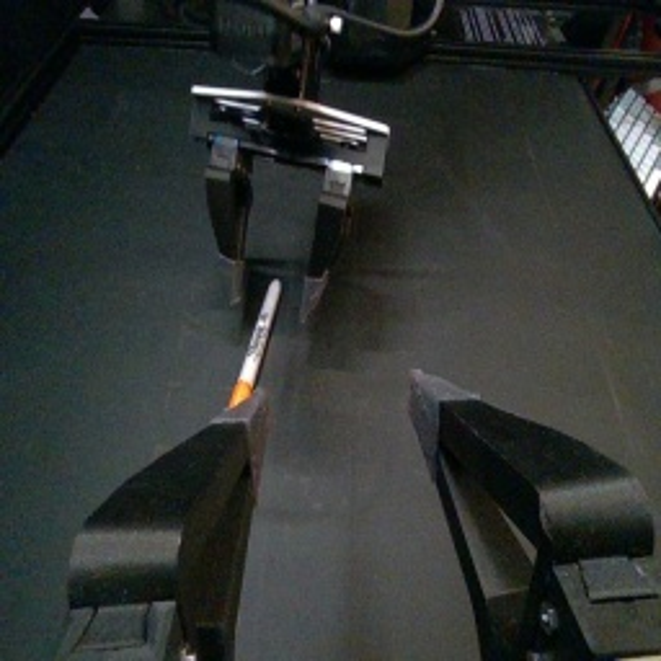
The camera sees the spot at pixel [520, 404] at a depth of 315 mm.
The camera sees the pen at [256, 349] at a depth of 317 mm.
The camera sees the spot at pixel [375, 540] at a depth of 262 mm.
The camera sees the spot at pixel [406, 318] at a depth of 349 mm.
